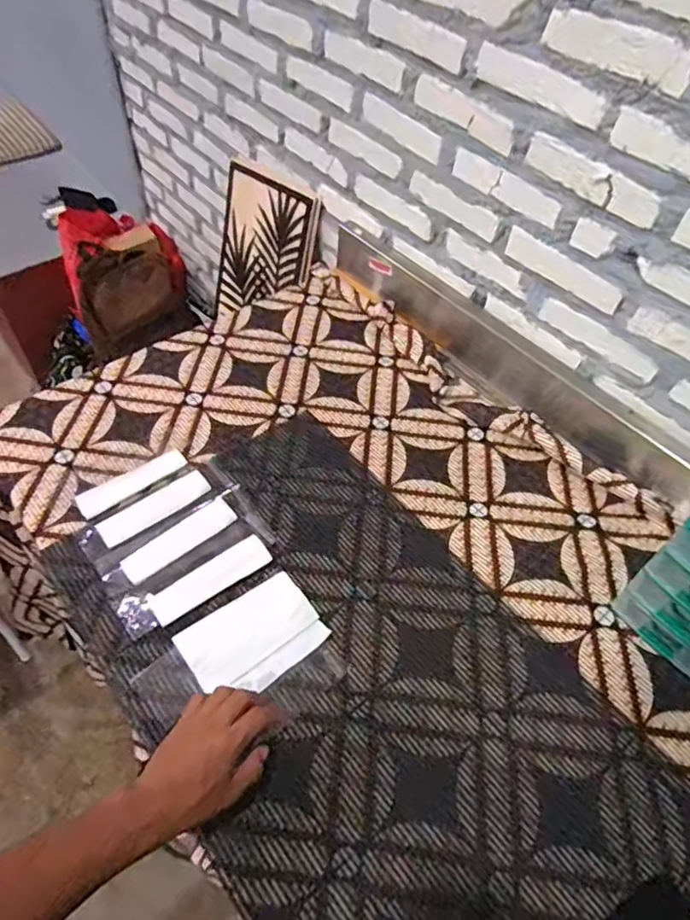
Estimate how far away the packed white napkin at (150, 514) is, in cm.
80.9
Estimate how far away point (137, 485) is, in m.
0.83
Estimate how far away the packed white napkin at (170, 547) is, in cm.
78.4
